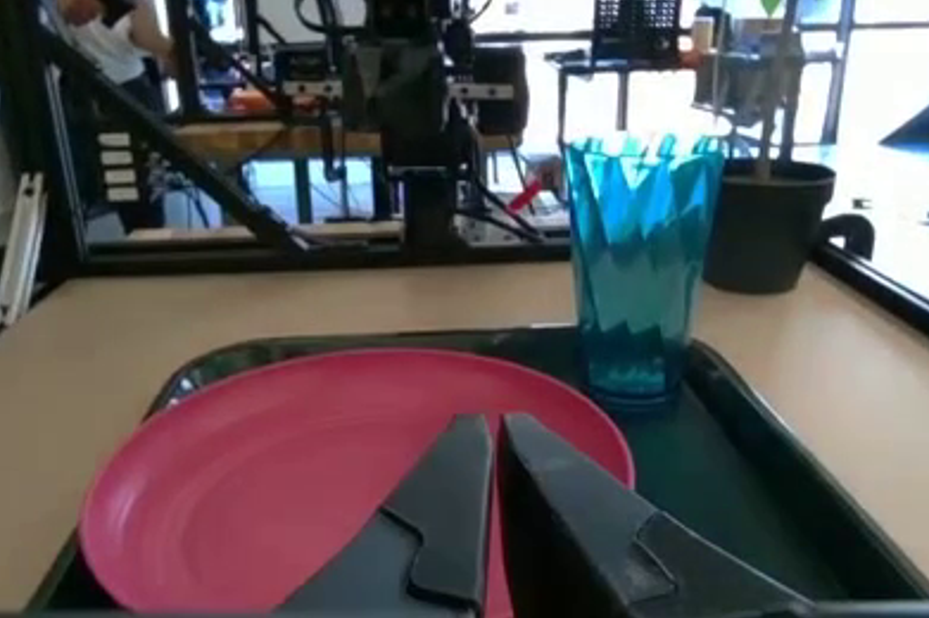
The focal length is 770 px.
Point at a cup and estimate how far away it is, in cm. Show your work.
Position in the image: (645, 181)
Endpoints: (573, 272), (699, 272)
Size in the image = 699 - 573 = 126 px
Physical size ≈ 7.2 cm
Distance = focal length × physical size / size in the image = 770 × 7.2 / 126 = 44.0 cm
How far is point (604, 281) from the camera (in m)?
0.455
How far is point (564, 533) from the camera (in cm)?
7.0
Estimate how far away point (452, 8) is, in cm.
61.9
